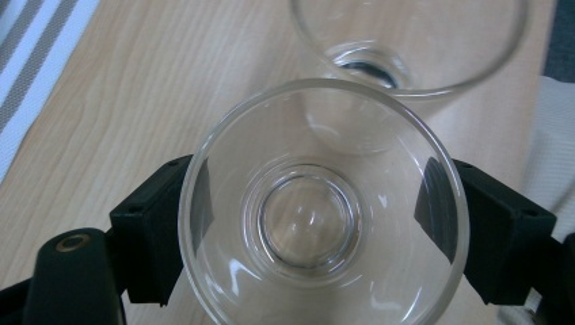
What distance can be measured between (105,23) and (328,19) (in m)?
0.147

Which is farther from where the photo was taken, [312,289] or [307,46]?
[307,46]

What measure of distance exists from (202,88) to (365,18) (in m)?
0.109

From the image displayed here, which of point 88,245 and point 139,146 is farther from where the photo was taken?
point 139,146

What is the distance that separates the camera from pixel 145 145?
174mm

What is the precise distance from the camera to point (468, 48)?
175 mm

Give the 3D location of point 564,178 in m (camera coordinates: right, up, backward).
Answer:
(0.187, -0.010, -0.198)

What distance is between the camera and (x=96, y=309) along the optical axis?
0.156 ft

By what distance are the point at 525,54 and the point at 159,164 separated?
8.92 inches

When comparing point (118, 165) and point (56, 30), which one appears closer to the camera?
point (118, 165)

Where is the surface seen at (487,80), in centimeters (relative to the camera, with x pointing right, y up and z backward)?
(11.8, 4.9, -17.2)

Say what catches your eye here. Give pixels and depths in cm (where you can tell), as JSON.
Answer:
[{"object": "wooden table", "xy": [136, 122], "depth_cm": 17.7}, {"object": "clear drinking glass", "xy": [305, 217]}]

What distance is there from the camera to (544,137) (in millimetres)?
207

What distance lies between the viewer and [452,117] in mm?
169

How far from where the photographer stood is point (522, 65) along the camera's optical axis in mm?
173

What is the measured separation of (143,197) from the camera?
0.071 m

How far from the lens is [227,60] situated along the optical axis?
0.601 ft

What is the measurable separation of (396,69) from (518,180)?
91mm
